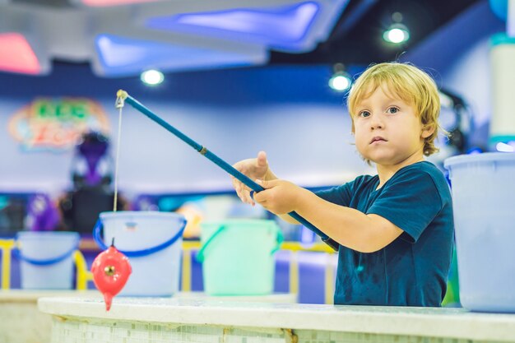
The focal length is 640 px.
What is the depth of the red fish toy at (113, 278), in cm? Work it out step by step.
Opposite edges: (113, 237), (107, 311)
Physical span: about 12.9 cm
Apparent span = sqrt((113 - 107)^2 + (311 - 237)^2) = 74 px
Distance = focal length * physical span / apparent span = 640 * 12.9 / 74 = 111.6 cm
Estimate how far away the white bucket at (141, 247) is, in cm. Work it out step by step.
Opposite edges: (92, 231), (184, 231)
Physical span: about 30.5 cm
Apparent span = 184 - 92 = 92 px
Distance = focal length * physical span / apparent span = 640 * 30.5 / 92 = 212.2 cm
